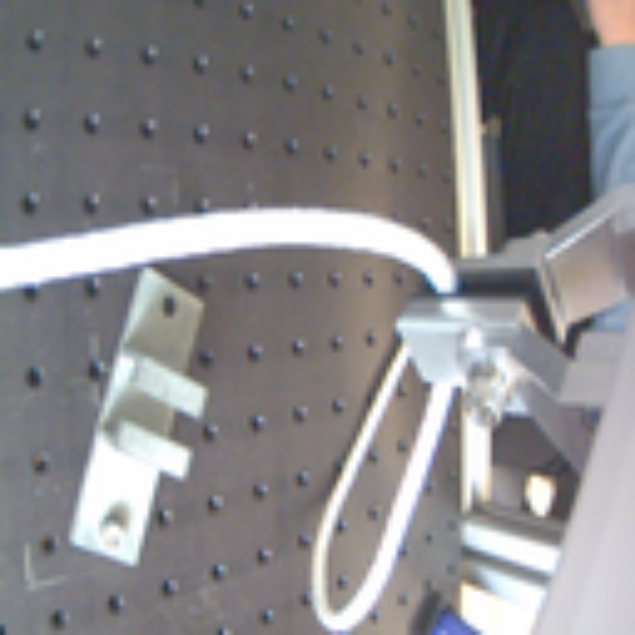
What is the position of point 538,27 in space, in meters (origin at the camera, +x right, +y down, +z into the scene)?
(0.345, -0.332, 0.704)

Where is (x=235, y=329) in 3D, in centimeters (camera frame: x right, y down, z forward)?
(-3.4, 0.4, 22.9)

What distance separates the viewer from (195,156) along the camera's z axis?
0.216 metres

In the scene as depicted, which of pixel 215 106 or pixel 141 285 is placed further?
pixel 215 106

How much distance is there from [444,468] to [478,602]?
10.9 cm

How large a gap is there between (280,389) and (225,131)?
93 mm

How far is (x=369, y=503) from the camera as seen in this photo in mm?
279

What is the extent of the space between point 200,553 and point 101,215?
11.5 cm

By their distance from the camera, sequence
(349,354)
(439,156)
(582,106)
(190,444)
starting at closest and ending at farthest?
1. (190,444)
2. (349,354)
3. (439,156)
4. (582,106)

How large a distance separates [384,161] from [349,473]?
0.130 metres

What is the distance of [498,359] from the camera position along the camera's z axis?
10.7cm

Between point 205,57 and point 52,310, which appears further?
point 205,57

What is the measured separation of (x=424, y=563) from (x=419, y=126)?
20.4cm

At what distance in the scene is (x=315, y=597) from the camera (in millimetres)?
247

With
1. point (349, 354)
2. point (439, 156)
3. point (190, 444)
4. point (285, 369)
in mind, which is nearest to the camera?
point (190, 444)

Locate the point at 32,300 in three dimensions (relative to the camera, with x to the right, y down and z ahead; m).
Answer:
(-0.104, -0.005, 0.175)

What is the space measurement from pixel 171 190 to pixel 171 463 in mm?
85

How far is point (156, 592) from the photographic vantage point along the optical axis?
0.203 meters

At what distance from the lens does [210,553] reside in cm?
21.9

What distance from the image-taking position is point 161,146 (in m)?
0.207

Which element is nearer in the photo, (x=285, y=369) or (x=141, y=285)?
(x=141, y=285)

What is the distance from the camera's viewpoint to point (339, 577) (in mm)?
268

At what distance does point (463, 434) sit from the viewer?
1.095 ft
